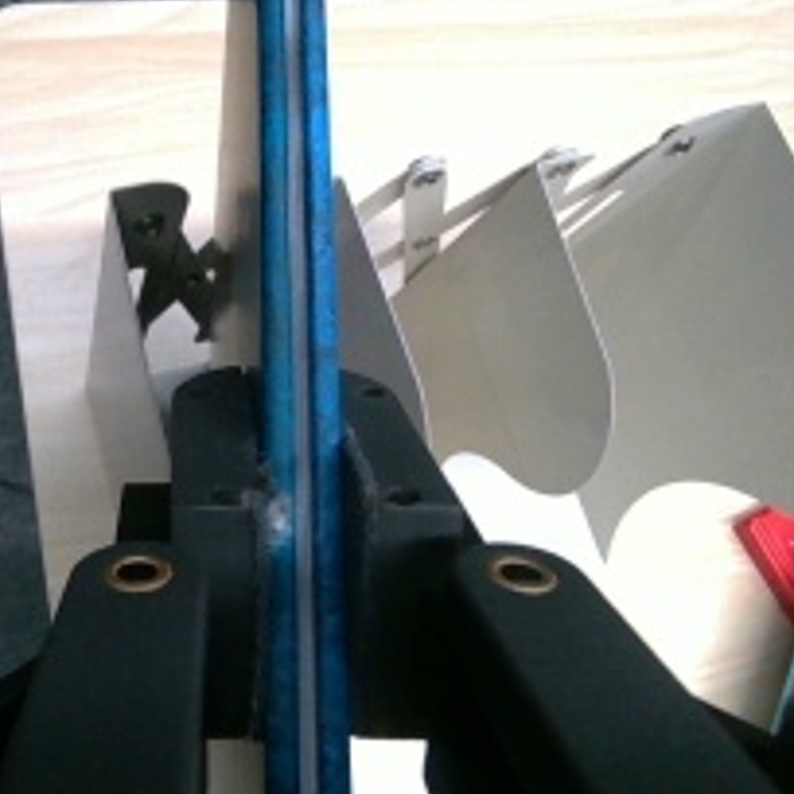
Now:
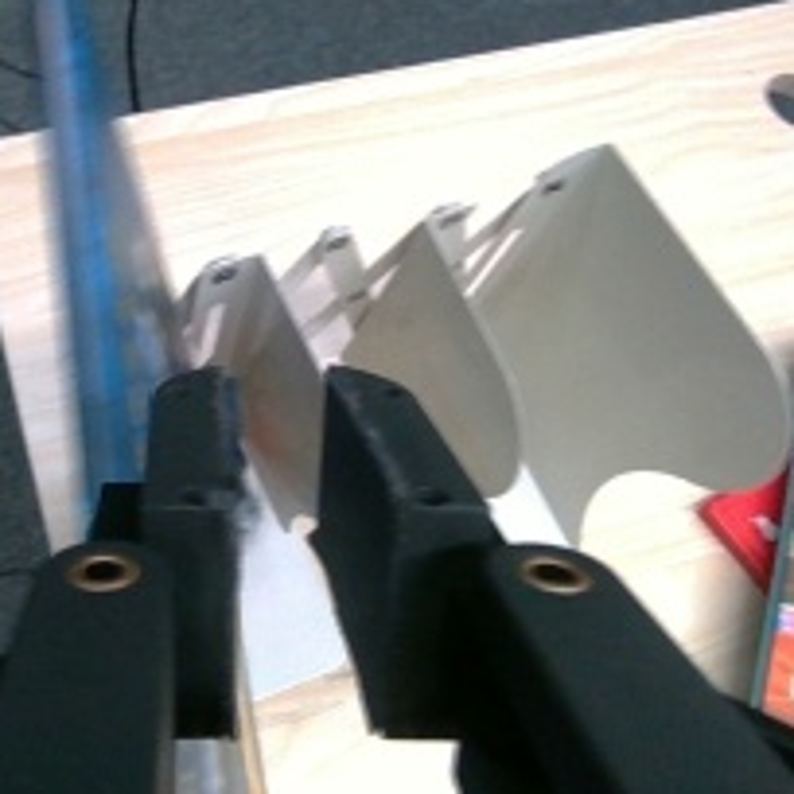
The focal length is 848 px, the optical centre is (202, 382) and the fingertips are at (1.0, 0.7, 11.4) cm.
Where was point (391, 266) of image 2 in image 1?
[471, 214]
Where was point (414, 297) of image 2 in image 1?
[490, 253]
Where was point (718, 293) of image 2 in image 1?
out of view
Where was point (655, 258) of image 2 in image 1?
[789, 246]
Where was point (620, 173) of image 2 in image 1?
[770, 139]
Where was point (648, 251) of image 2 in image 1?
[781, 236]
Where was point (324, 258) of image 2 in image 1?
[406, 193]
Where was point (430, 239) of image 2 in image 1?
[535, 187]
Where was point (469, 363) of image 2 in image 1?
[540, 333]
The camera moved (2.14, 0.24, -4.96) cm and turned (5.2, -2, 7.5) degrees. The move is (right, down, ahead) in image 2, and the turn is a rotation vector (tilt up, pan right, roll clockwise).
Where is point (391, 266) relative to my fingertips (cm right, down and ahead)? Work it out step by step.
Same point in image 1: (471, 214)
Lens distortion: small
Without the rotation = (471, 214) rotated by (-5.2, 2, -7.5) degrees = (480, 256)
Disparity in x = 480 - 391 = 89 px
Pixels from centre = 480 - 202 = 278 px
Depth = (focal length * move right - pixels from centre * move ahead) / disparity = (848 * 2.14 - 278 * (-4.96)) / 89 = (1814.72 - (-1378.88)) / 89 = 3193.6 / 89 = 35.9 cm
Right of the camera = (x - centre x) * depth / focal length = (391 - 202) * 35.9 / 848 = 8.0 cm
Down from the camera = (y - centre y) * depth / focal length = (266 - 382) * 35.9 / 848 = -4.9 cm
Offset = (right, down, depth) - fingertips = (8.0, -4.9, 35.9) - (1.0, 0.7, 11.4) = (7.0, -5.6, 24.5) cm
Is that point where the fingertips would close? no
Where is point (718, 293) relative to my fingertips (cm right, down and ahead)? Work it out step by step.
Same point in image 1: out of view, so can't triangulate
Estimated depth: about 29.2 cm
Right of the camera = (x - centre x) * depth / focal length = (718 - 202) * 29.2 / 848 = 17.8 cm
Down from the camera = (y - centre y) * depth / focal length = (293 - 382) * 29.2 / 848 = -3.1 cm
Offset = (right, down, depth) - fingertips = (17.8, -3.1, 29.2) - (1.0, 0.7, 11.4) = (16.8, -3.8, 17.8) cm
Is that point where the fingertips would close? no
